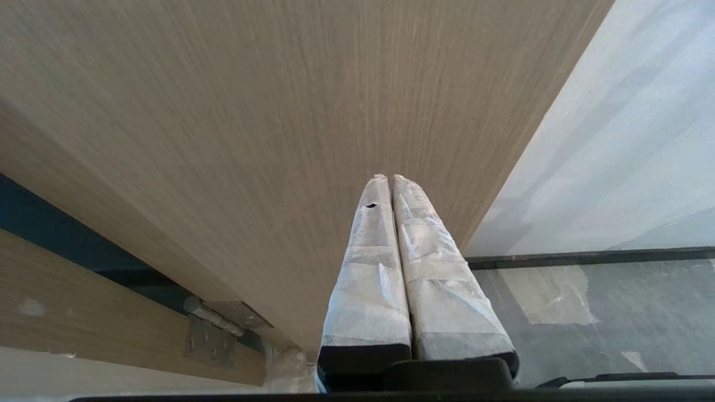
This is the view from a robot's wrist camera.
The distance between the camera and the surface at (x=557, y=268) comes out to 74.7 cm.
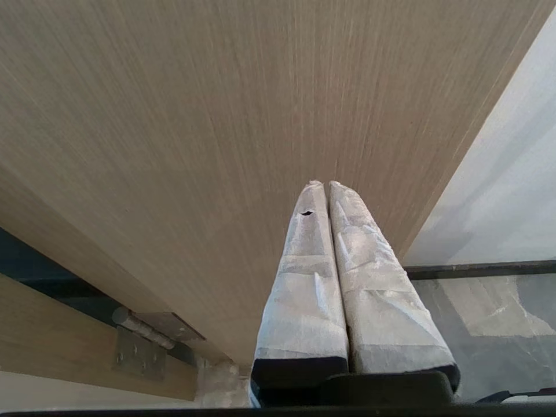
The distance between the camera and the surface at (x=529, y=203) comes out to 51.2 cm.
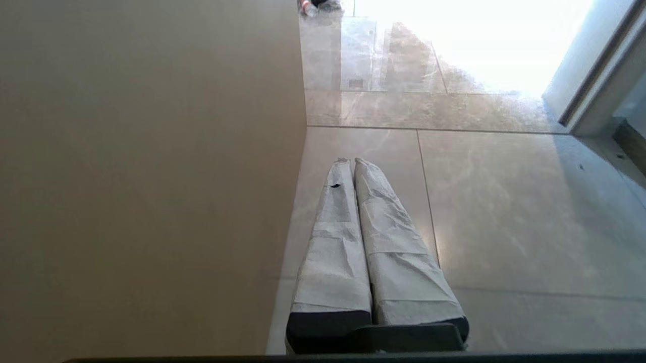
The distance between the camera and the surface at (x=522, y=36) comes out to 171.0 cm.
